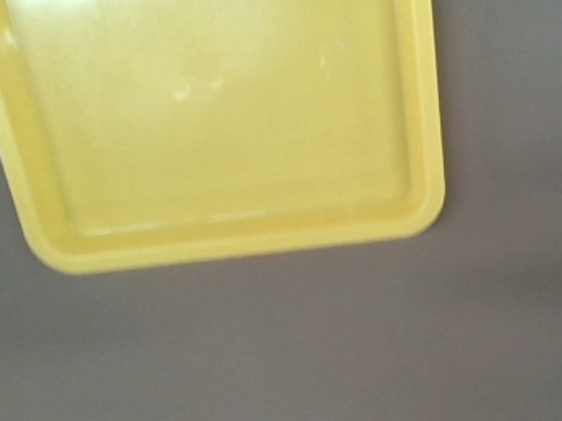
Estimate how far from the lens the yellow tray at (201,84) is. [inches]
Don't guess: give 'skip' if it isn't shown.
20.4
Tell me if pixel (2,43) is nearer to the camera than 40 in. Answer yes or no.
Yes.
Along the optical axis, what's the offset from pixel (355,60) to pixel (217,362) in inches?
3.0
